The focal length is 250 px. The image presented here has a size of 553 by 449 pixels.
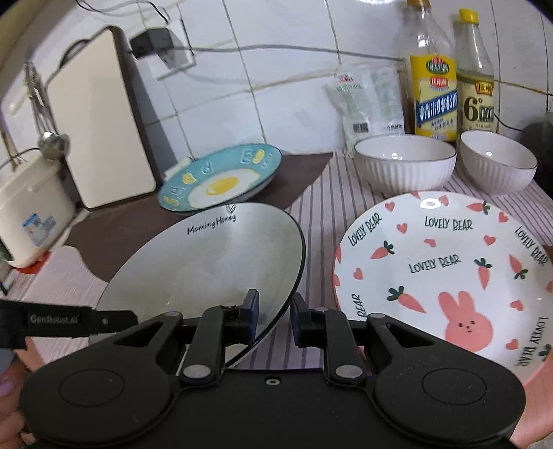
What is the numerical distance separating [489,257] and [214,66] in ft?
1.499

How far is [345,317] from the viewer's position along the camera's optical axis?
0.289ft

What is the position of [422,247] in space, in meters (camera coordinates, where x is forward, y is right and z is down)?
(0.200, 0.134, 0.008)

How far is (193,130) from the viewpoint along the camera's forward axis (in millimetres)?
436

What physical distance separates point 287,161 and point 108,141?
359 millimetres

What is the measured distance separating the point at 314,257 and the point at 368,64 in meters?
0.311

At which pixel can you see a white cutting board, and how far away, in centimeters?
[93,121], 38.8 centimeters

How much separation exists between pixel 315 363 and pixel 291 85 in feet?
1.268

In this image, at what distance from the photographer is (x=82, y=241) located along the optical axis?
406mm

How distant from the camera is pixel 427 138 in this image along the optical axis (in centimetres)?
25.9

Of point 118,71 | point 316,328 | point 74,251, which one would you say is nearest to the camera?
point 316,328

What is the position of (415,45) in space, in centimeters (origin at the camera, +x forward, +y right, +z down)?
(23.1, 19.5, -26.3)

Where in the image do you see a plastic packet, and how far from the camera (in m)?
(370,100), 0.320 m

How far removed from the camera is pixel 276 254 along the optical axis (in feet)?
0.616

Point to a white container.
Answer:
(31, 214)

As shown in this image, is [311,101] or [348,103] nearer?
[348,103]

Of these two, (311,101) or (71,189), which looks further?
(71,189)

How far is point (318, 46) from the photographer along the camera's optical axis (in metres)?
0.304

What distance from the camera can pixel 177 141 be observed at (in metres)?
0.456

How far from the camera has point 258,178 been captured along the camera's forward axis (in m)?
0.375
